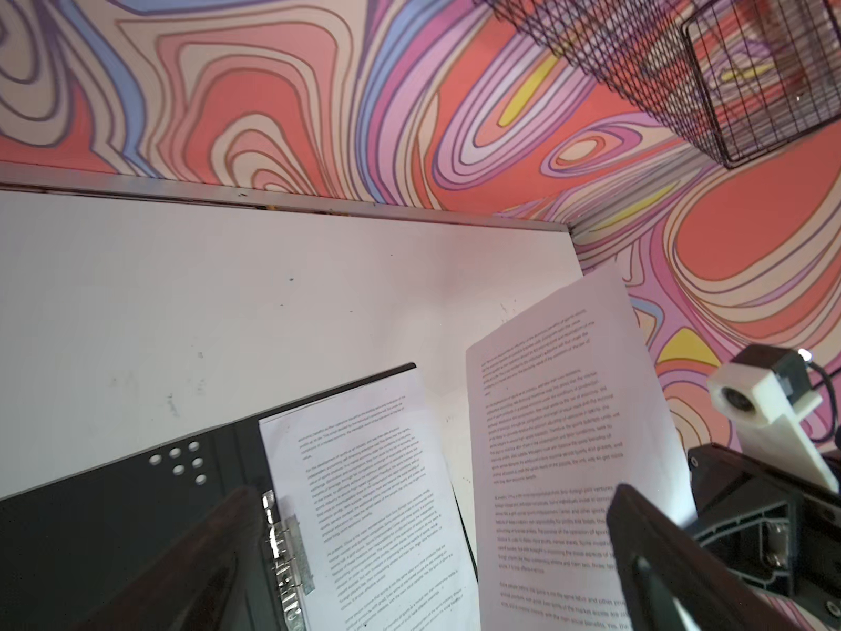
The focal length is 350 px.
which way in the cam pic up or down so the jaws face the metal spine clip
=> down
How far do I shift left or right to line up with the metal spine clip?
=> left: 13.8 centimetres
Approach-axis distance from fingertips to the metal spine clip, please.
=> around 14.7 centimetres
